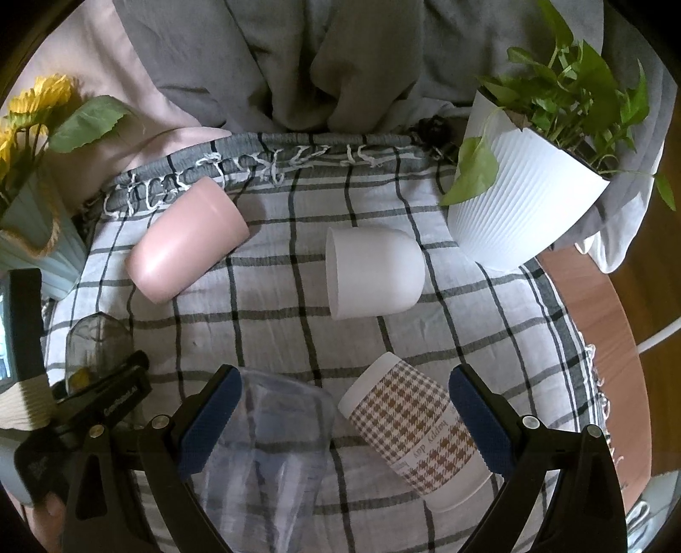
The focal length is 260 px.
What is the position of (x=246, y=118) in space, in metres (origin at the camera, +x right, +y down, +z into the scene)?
(-0.114, -0.202, 0.240)

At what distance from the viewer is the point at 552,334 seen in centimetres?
20.8

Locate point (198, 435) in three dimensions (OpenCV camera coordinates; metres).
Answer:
(-0.048, 0.047, 0.066)

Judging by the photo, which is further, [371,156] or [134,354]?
[371,156]

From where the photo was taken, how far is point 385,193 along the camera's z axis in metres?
0.286

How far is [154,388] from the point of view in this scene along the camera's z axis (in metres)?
0.168

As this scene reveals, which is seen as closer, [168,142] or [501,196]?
[501,196]

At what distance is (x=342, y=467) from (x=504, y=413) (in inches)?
5.18

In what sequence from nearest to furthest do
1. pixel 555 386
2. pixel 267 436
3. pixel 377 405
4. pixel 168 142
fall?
pixel 377 405, pixel 267 436, pixel 555 386, pixel 168 142

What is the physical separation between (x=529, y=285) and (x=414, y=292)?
16.3 centimetres

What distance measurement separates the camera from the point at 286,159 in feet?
0.899

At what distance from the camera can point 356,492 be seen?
0.145m

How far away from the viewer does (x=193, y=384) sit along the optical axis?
175 mm

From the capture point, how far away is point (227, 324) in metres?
0.202

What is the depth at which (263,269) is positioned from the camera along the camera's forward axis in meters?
0.227

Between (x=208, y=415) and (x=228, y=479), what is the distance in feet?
0.396

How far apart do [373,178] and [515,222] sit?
17.5 centimetres
